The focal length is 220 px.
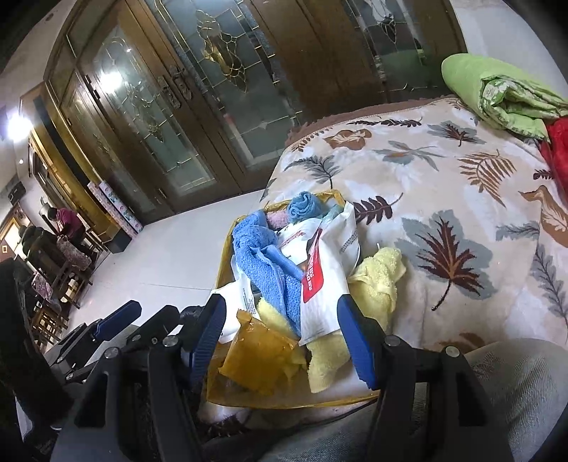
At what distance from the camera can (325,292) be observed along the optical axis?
15.8cm

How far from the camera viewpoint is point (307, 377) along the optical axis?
0.190m

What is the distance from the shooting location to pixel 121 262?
1869 mm

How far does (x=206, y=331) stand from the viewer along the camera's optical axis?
87 millimetres

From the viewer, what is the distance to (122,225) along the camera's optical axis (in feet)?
6.570

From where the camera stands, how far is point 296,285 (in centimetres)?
20.9

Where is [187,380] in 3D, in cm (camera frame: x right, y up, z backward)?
(-3.4, -5.0, -6.2)

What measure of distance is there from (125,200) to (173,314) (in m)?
2.606

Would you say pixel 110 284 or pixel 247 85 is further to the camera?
pixel 110 284

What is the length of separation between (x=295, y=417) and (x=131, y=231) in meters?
2.619

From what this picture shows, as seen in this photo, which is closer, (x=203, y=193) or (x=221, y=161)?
(x=221, y=161)

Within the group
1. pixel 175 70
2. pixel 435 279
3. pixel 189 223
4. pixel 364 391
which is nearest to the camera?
pixel 364 391

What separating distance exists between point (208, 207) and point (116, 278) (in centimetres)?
122.7

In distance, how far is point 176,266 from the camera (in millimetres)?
1301

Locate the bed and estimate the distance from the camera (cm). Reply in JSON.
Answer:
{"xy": [443, 170], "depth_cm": 30.0}

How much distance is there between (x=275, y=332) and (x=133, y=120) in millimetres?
1849

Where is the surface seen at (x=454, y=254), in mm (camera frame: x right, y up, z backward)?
(219, -17, -214)

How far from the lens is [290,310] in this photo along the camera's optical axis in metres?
0.200
